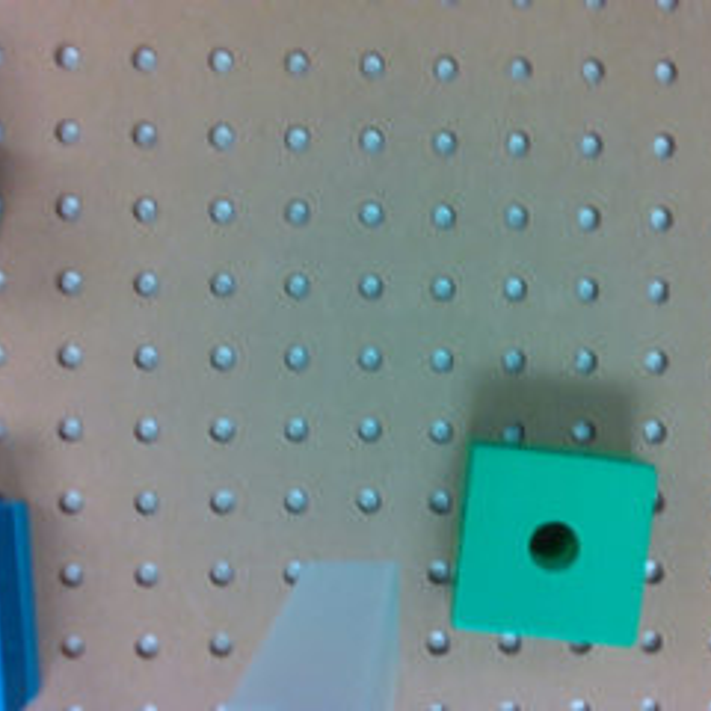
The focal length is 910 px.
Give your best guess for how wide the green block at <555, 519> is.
61mm.
